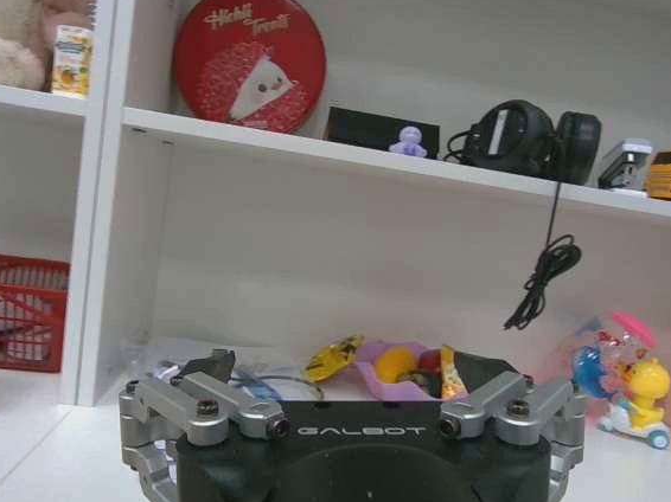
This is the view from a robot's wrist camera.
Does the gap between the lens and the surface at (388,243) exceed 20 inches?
yes
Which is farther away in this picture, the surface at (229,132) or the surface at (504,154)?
surface at (504,154)
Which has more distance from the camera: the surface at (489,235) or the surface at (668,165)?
surface at (489,235)
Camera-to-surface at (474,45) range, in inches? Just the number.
30.1
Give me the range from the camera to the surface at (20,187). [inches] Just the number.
27.9
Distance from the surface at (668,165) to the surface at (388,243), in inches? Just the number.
16.5
